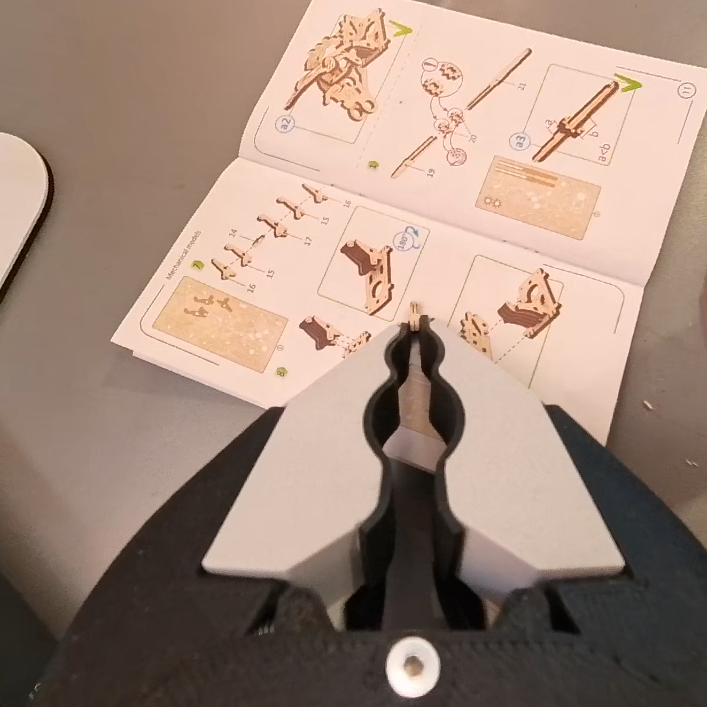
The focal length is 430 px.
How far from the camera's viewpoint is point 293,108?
0.185m

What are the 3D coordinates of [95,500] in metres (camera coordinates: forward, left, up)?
(0.160, 0.085, -0.051)

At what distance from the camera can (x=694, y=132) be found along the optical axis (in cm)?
14.9

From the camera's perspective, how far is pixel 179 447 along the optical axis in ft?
0.522

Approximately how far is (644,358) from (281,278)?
0.133 metres

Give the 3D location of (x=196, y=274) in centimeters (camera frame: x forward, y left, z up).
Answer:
(17.3, 5.6, 2.9)

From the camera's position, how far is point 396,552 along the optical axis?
0.444 ft

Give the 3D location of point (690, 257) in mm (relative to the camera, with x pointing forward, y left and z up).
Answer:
(140, -122, 35)

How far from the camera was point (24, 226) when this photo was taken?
19.2 cm

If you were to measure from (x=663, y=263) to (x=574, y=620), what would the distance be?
5.49 inches

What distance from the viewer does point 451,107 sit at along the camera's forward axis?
0.566 ft

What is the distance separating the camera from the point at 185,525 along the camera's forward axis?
0.241 feet

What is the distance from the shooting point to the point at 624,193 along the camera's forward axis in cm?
14.7

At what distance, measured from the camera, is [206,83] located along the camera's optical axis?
0.654ft
